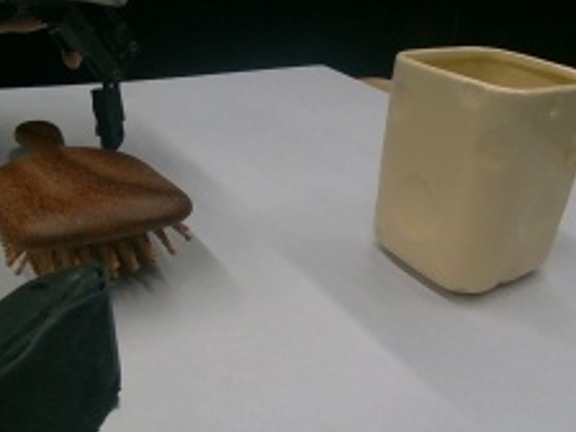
camera to point (466, 119) distance pls
24.1 cm
Depth reading at point (32, 3)?
30.7 cm
Is the gap between the camera and point (415, 78) smaller than 40 cm? Reply YES or NO.
YES
From this vantage point, how far off is point (356, 1)?
124.6 cm
Please determine how far apart point (412, 117) and point (289, 312) are.
11.2 cm
distance from point (32, 3) to point (415, 78)?
20.2 cm
camera to point (99, 340) distance pls
8.0 cm
Find the depth of point (289, 312).
27.0 cm
